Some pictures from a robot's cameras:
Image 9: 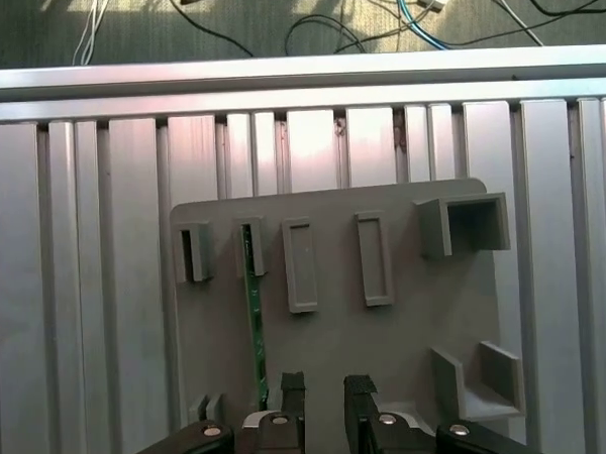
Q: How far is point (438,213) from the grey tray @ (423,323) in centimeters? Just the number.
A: 7.7
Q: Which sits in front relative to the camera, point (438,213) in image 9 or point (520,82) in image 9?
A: point (438,213) in image 9
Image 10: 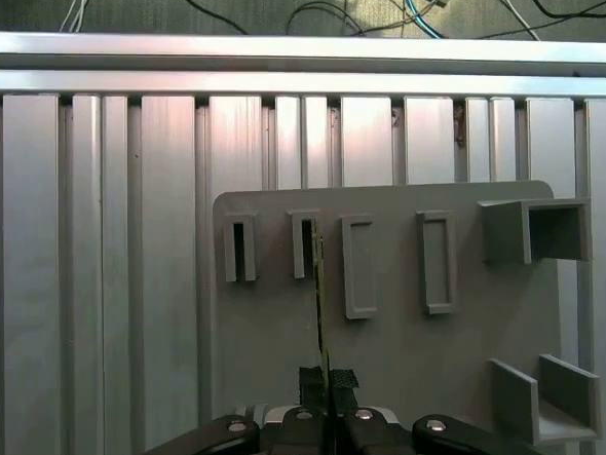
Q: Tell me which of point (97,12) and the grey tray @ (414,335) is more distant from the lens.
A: point (97,12)
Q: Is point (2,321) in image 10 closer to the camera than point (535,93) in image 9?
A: Yes.
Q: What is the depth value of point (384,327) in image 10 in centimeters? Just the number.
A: 23.8
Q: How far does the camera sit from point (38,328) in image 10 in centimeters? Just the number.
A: 23.1
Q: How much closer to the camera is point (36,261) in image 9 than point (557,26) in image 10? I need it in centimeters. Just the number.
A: 88.9
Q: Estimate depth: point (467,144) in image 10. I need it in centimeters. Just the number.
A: 25.4
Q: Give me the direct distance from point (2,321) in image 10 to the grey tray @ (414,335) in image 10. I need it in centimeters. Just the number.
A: 24.0
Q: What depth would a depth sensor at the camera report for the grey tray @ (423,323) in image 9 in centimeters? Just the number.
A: 25.6
